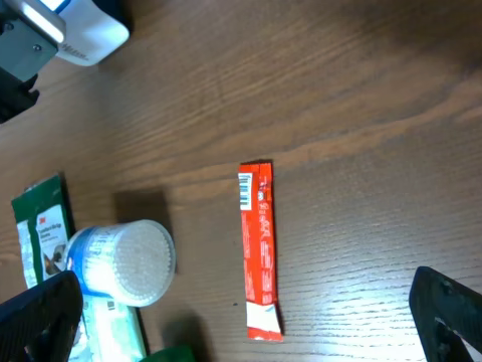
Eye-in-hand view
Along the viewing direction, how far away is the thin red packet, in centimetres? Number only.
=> 29
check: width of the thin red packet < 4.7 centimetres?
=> yes
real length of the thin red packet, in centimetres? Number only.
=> 16
